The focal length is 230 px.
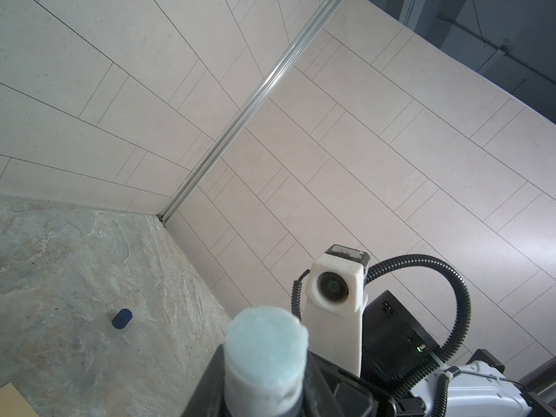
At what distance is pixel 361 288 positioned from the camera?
159 millimetres

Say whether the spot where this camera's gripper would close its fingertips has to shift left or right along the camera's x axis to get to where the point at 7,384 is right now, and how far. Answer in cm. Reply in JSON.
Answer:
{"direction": "left", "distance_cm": 32.0}

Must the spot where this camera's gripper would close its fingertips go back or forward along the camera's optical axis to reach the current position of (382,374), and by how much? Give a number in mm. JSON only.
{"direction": "forward", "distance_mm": 119}

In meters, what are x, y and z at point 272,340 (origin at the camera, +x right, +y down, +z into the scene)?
(-0.002, 0.036, 0.066)

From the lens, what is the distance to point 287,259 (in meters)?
0.746

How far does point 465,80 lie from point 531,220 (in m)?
0.375

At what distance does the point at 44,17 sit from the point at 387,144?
2.571ft

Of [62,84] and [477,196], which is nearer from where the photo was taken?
[62,84]

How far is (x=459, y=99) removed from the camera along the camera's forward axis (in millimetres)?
697

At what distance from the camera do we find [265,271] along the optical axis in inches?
29.83

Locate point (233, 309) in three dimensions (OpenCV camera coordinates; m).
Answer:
(-0.154, 0.323, 0.768)

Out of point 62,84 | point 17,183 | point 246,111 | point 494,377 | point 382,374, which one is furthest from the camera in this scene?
point 246,111

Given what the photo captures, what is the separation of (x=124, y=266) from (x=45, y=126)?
310 millimetres

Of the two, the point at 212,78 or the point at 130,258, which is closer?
the point at 130,258

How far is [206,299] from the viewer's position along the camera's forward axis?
672 millimetres

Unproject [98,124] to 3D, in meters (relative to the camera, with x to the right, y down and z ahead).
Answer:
(-0.404, -0.175, 0.498)

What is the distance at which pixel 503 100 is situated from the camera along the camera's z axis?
0.674 m

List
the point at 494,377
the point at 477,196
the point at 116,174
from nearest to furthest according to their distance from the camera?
the point at 494,377
the point at 116,174
the point at 477,196

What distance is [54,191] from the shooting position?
0.508 m

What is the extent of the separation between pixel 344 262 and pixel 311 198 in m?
0.593

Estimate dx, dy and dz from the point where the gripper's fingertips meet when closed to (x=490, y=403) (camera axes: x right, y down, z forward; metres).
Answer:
(0.272, 0.170, 0.210)

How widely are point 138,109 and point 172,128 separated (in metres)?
0.110

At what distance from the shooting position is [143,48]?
0.474 meters

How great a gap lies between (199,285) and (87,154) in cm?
43.8

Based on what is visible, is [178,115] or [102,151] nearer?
[102,151]

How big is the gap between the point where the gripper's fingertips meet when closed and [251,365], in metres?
0.034

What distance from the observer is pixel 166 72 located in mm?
542
